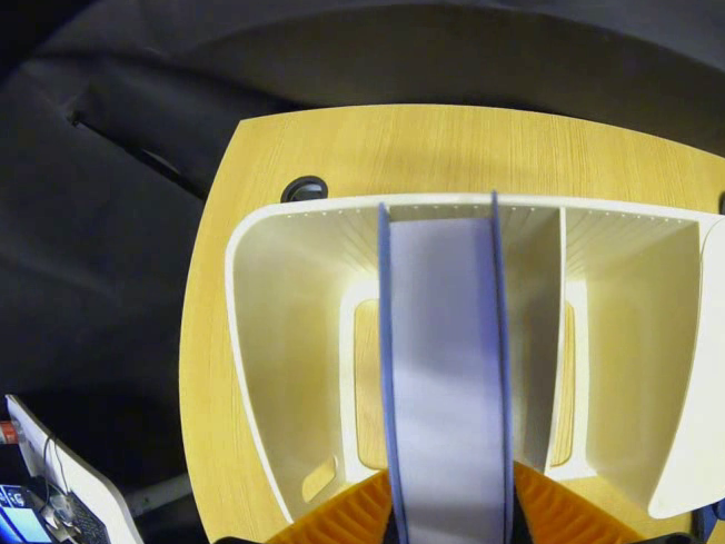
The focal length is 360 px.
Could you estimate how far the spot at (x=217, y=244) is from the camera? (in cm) The spot at (x=217, y=244) sits about 40.0 centimeters away.
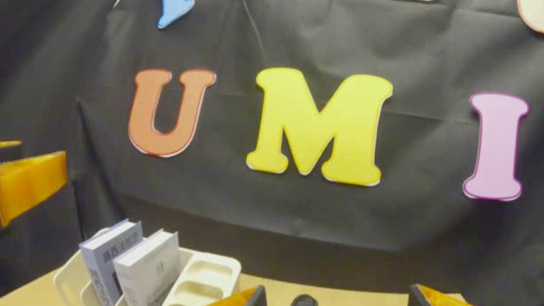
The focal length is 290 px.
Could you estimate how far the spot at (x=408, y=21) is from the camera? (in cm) The spot at (x=408, y=21) sits about 64.2 centimeters away.
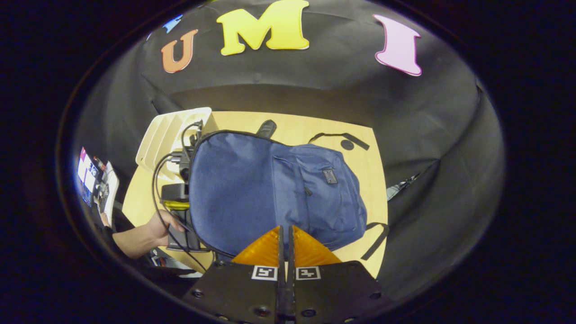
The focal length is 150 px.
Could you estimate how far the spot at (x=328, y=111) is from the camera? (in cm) The spot at (x=328, y=111) sits about 54.4 centimeters away.
